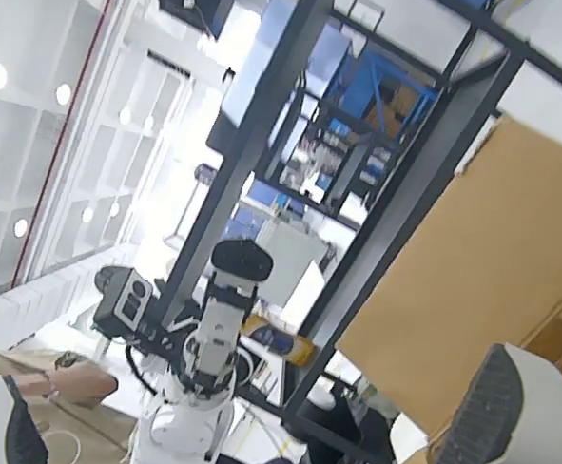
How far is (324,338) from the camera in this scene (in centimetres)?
91.9

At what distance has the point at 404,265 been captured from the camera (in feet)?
1.21

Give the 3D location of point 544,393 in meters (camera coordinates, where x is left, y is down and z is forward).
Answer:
(-0.048, 0.030, 0.081)

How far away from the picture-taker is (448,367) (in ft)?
1.14

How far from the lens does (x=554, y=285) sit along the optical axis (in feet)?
1.05

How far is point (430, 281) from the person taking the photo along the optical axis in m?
0.36

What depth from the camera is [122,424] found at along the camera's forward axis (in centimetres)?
93.5

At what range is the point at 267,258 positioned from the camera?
1.426 feet

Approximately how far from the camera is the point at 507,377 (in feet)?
0.29

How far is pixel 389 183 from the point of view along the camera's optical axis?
105.7 centimetres

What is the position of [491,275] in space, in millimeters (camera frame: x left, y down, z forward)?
(-152, 34, 341)

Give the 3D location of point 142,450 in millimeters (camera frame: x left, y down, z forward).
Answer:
(180, 278, 534)
